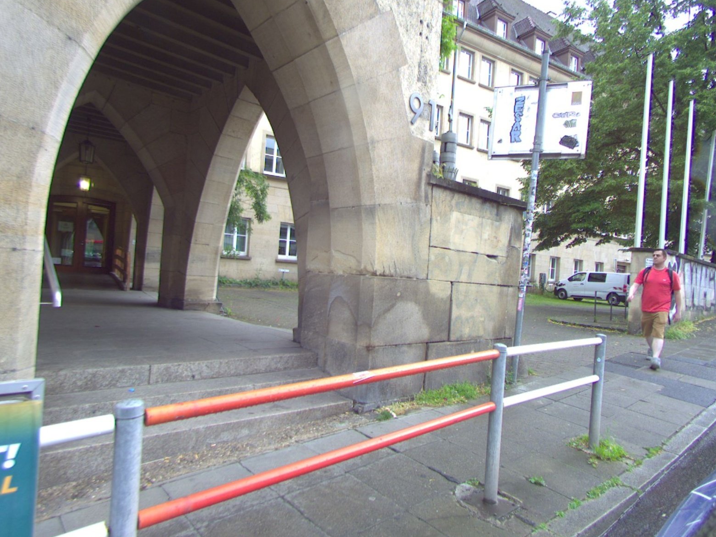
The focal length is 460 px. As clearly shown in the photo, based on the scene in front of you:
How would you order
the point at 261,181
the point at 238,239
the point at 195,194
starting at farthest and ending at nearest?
the point at 238,239, the point at 261,181, the point at 195,194

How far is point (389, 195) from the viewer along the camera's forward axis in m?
4.19

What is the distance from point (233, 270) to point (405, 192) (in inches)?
676

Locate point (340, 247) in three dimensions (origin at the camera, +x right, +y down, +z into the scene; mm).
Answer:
(-171, -198, 4368)

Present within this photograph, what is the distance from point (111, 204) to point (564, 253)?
29.3 metres

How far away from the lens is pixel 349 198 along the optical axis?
4224 millimetres

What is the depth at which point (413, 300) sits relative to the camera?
4469mm

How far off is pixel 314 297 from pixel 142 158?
5.12 meters

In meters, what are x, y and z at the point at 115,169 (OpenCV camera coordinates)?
(-6.09, -2.39, 11.22)

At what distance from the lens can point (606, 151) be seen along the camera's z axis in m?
17.6

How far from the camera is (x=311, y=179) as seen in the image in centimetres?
496

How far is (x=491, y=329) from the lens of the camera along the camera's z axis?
5.39 meters

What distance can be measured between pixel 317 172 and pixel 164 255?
456 cm

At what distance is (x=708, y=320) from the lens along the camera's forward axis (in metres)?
12.5

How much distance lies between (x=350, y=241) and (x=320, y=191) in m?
0.81

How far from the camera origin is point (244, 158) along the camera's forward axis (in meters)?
7.48

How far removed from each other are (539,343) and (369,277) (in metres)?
5.57

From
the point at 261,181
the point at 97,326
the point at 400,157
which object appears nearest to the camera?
the point at 400,157

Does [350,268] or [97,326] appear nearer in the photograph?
[350,268]

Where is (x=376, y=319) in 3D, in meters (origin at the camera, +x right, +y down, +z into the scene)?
(0.17, 0.44, 4.11)

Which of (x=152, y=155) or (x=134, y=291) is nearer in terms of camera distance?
(x=152, y=155)

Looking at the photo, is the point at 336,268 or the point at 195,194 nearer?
the point at 336,268

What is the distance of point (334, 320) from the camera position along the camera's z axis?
4.38 meters
